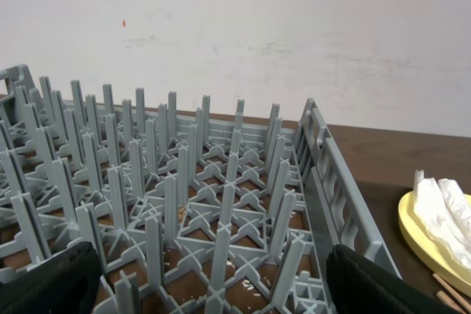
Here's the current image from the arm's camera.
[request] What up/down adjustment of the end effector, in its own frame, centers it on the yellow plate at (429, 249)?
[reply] 15.1 cm down
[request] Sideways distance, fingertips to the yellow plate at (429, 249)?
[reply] 23.4 cm right
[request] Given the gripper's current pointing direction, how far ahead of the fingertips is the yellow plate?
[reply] 15.8 cm
